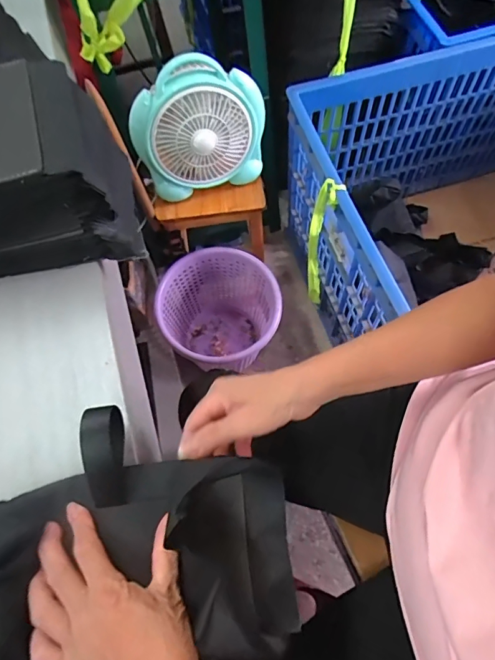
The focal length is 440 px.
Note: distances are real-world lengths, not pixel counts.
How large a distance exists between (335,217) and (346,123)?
1.042 feet

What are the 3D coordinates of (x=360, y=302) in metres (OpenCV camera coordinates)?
(0.235, -0.056, 0.911)

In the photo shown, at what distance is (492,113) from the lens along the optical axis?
1147mm

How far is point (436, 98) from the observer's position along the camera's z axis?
1.04m

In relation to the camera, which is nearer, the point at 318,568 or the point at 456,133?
the point at 318,568

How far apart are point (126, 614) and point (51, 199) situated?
0.35 m

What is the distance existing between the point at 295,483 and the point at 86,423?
262 mm

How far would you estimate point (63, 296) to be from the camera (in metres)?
0.47

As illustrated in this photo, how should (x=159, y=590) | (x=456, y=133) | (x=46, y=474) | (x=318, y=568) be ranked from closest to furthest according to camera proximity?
(x=159, y=590) → (x=46, y=474) → (x=318, y=568) → (x=456, y=133)

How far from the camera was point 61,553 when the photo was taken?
34.7cm

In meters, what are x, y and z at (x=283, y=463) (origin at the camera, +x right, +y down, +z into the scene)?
(0.043, 0.157, 0.515)

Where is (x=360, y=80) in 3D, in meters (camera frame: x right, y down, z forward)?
(0.240, -0.528, 0.931)

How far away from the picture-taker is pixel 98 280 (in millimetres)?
485

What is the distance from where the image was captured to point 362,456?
501 millimetres

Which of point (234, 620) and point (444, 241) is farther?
point (444, 241)

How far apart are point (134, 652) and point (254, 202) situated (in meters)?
0.76

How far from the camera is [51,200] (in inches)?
16.07

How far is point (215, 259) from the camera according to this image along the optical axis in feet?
3.39

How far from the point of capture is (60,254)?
0.47m

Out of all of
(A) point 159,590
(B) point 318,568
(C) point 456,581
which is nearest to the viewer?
(C) point 456,581

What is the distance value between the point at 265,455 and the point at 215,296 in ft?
2.63

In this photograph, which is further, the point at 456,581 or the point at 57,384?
the point at 57,384

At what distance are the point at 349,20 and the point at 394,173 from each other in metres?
0.40
